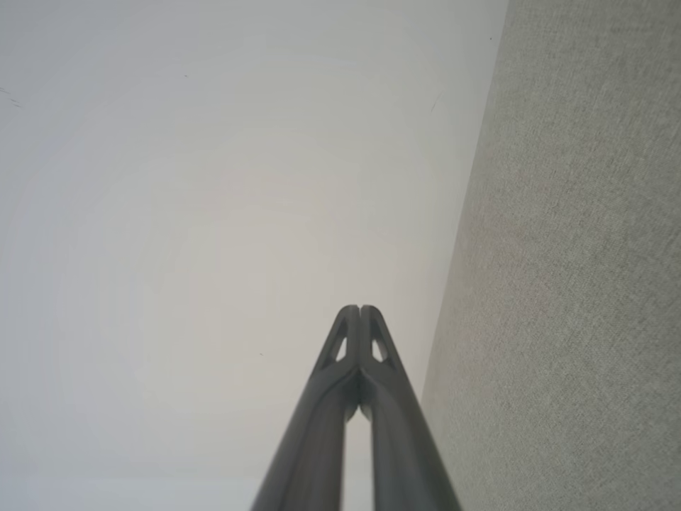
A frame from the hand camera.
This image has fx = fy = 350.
Question: What's the straight distance from point (223, 62) over to point (97, 348)?
(1) 516mm (2) 264mm
Answer: (1) 516mm

Question: Give the depth of point (37, 147) relative to the camera.
(1) 459mm (2) 218mm (3) 103mm
Answer: (1) 459mm

Question: Tell me the distance between the camera and point (159, 250).
(1) 543mm (2) 312mm
Answer: (1) 543mm

